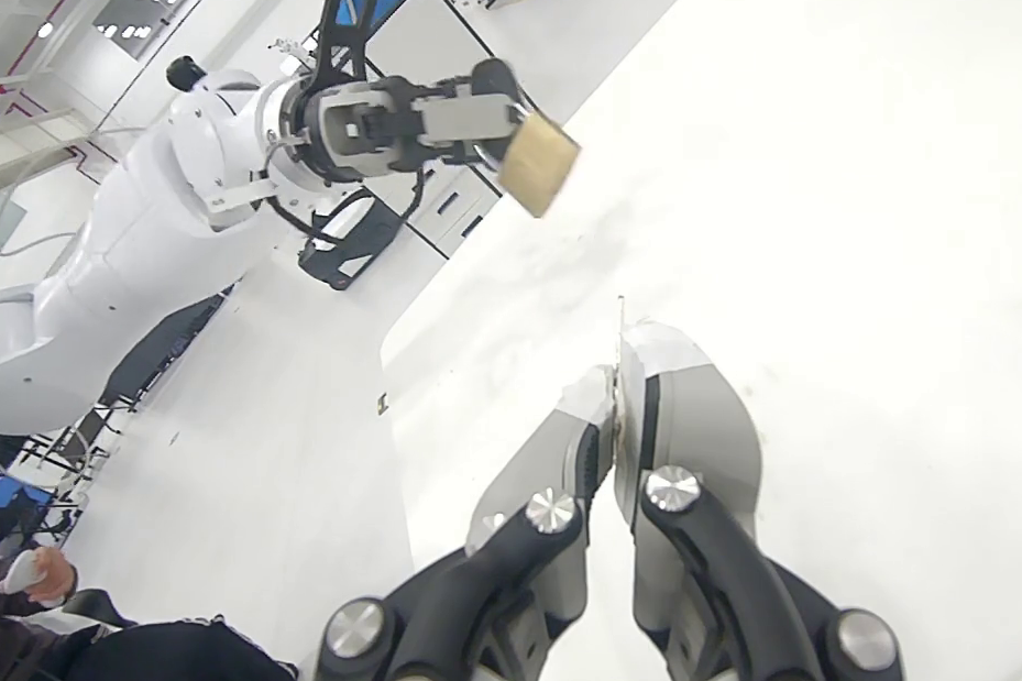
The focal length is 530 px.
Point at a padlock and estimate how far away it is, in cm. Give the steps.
Location: (536, 163)
Edge pixels: (514, 198), (560, 127)
Apparent span = √((560 - 514)² + (198 - 127)²) = 85 px
Physical span ≈ 4.5 cm
Depth = focal length × physical span / apparent span = 530 × 4.5 / 85 = 28.1 cm
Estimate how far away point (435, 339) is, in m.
0.553
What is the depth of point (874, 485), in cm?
19.2
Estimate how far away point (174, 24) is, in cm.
499.3
